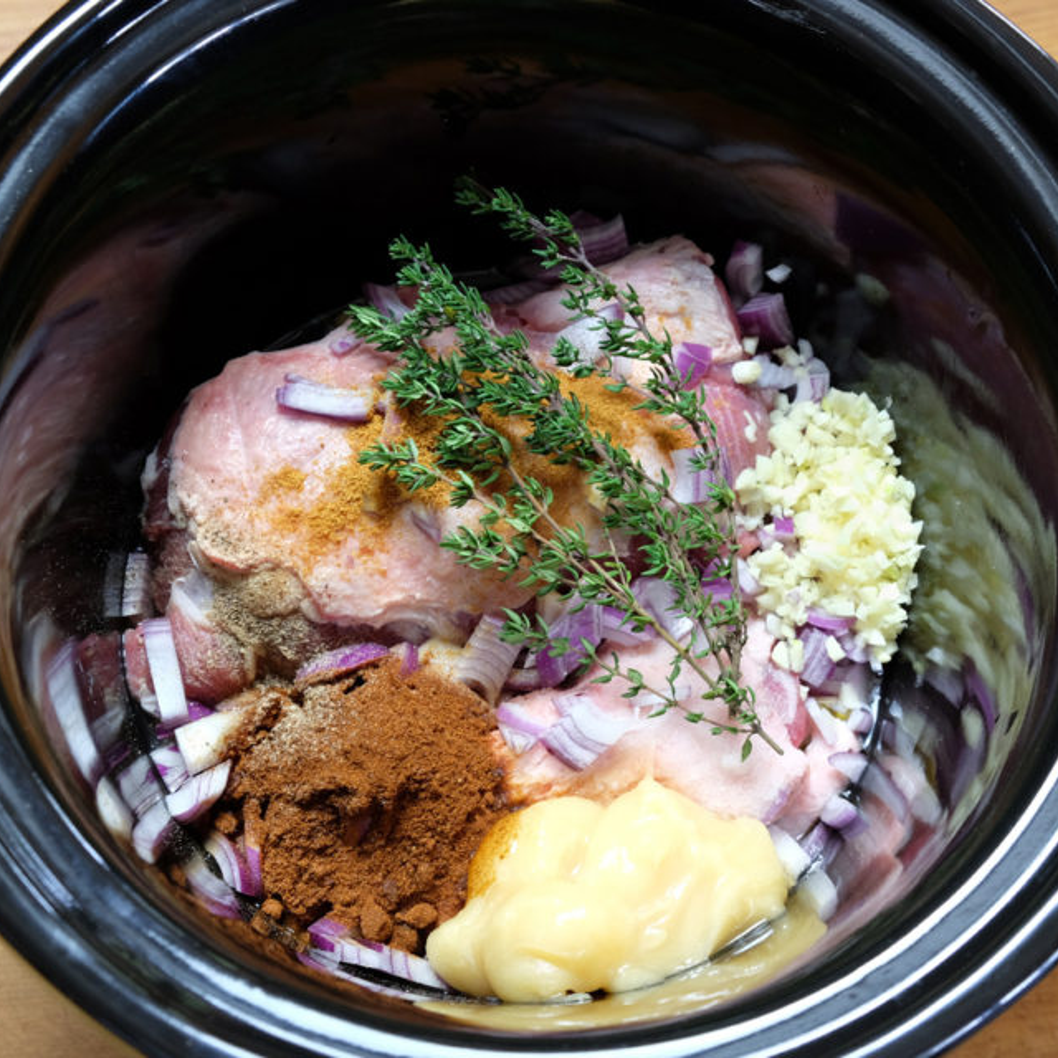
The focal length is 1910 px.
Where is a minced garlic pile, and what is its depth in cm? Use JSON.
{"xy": [834, 521], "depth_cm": 36.0}
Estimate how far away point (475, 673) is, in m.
0.36
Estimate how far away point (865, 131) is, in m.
0.33
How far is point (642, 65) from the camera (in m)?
0.34
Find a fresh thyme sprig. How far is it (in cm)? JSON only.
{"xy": [576, 443], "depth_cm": 33.7}
